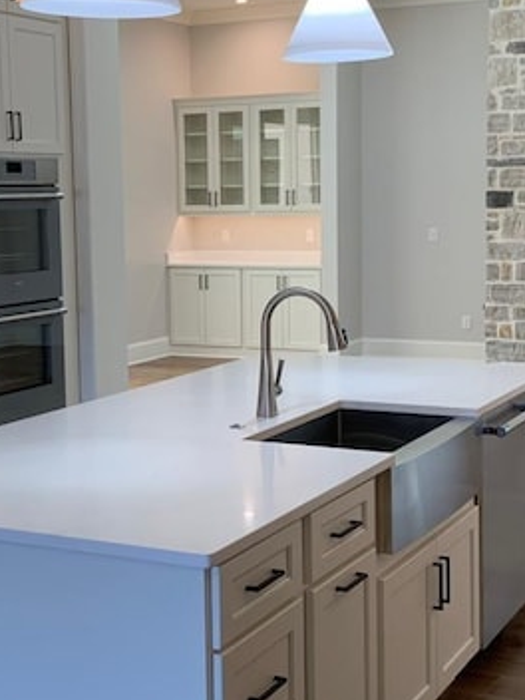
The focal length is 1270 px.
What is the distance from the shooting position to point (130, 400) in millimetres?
3762

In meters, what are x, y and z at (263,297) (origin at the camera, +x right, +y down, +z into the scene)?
(0.00, -0.44, 10.44)

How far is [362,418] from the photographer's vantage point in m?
3.86

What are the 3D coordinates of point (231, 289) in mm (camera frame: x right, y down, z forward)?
(-261, -507, 10557)

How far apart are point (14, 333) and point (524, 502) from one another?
8.14 ft

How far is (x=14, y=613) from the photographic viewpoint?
7.88 ft

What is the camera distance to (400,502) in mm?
3050

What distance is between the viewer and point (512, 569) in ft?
13.3

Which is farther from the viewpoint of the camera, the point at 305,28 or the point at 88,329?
the point at 88,329

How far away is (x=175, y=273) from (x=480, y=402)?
7239 millimetres

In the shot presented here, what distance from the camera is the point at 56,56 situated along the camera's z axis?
5.86 m

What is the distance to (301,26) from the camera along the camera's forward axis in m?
3.78

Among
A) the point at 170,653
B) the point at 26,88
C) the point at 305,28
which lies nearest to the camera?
the point at 170,653

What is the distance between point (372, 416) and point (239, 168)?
7.12 meters

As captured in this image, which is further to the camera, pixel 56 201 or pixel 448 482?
pixel 56 201

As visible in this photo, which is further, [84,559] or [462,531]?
[462,531]

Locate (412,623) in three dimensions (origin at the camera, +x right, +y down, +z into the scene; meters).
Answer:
(0.37, 0.68, 3.21)

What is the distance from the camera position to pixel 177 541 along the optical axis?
7.39 feet

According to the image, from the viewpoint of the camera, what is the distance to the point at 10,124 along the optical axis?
5.52 m

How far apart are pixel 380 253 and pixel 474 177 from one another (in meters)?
0.98

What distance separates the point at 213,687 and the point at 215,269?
845 cm

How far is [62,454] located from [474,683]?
1.51 m

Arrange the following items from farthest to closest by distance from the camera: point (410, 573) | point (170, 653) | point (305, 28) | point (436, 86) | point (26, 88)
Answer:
1. point (436, 86)
2. point (26, 88)
3. point (305, 28)
4. point (410, 573)
5. point (170, 653)
